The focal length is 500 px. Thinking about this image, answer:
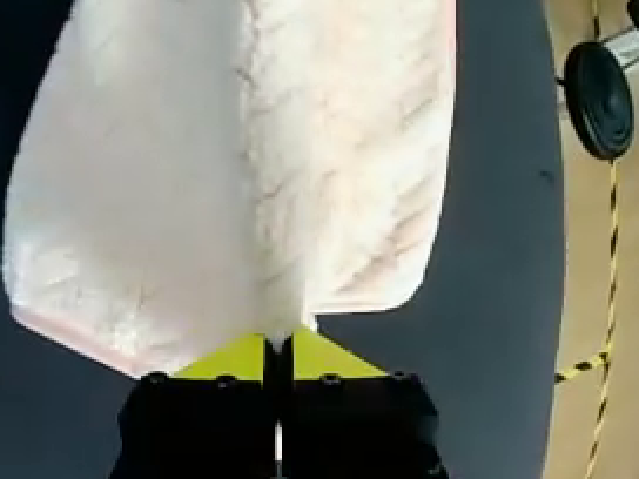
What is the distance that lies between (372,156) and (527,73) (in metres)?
0.175

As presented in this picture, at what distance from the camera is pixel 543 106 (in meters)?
0.365

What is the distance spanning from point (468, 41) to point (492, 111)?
5.4 cm

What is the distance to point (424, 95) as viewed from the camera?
0.998 ft

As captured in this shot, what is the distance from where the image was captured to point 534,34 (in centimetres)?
36.3

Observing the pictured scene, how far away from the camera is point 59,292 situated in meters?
0.184

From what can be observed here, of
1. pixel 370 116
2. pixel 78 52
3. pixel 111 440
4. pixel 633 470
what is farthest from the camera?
pixel 633 470

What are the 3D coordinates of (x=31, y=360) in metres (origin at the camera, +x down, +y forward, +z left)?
(0.066, 0.212, 0.140)

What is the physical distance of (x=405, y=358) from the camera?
307 millimetres

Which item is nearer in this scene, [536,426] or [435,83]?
[435,83]

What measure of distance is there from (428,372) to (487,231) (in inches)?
4.14

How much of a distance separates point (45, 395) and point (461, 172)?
0.286 metres

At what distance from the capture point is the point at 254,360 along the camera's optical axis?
0.100 meters

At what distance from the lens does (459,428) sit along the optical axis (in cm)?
33.0

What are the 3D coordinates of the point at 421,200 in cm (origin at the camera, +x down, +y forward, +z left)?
(-2.3, 30.2, -6.3)

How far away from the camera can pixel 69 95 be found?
178 mm

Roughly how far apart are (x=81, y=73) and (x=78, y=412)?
167mm

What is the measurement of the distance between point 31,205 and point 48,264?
1.00 inches

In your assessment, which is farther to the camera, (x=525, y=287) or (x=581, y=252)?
(x=581, y=252)

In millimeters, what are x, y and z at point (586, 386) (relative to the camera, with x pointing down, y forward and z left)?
(581, 1606, -991)

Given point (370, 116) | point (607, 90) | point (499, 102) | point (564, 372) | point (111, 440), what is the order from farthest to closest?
point (564, 372) > point (607, 90) > point (499, 102) > point (370, 116) > point (111, 440)

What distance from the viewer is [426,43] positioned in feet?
1.004

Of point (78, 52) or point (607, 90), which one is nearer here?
point (78, 52)
